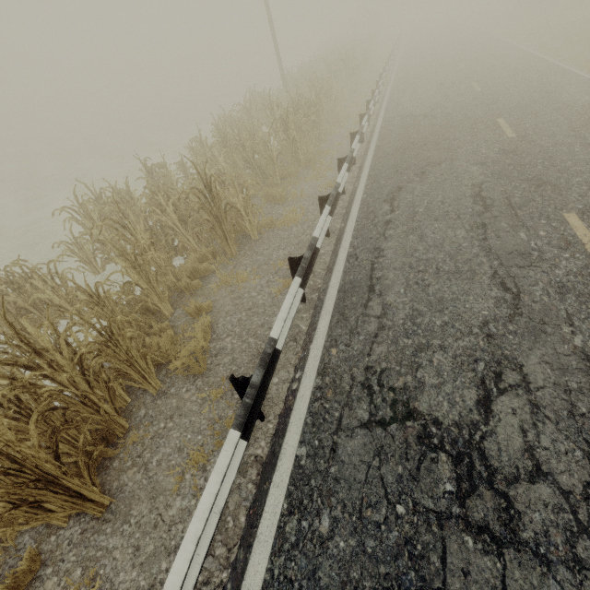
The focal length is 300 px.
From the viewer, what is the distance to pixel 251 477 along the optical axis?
3.07m

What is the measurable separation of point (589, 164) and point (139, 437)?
9391 millimetres

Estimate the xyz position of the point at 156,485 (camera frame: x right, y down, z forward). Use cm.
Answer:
(-151, 208, 322)

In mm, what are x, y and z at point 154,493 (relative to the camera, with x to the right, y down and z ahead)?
(-1507, 2129, 3162)

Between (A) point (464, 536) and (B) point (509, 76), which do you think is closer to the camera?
(A) point (464, 536)

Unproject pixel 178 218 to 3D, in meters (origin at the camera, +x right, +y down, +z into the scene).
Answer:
(-2.58, -1.69, 6.54)

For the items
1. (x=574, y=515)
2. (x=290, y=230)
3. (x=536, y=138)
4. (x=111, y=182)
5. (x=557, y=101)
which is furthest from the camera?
(x=111, y=182)

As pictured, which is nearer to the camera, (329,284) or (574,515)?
(574,515)

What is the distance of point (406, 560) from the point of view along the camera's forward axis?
227 centimetres

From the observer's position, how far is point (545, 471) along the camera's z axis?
248 cm

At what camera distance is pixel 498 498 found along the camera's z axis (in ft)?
7.93

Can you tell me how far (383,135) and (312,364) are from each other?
30.6ft

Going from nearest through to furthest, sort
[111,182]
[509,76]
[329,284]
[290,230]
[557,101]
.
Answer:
1. [329,284]
2. [290,230]
3. [557,101]
4. [509,76]
5. [111,182]

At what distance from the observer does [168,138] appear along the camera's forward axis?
798 inches

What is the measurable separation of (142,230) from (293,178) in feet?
17.8

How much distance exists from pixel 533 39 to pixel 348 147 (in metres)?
20.2

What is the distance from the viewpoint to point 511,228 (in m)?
4.95

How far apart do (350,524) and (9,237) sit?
1557 centimetres

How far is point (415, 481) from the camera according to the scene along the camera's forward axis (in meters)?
2.63

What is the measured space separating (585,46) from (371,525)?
23.4m
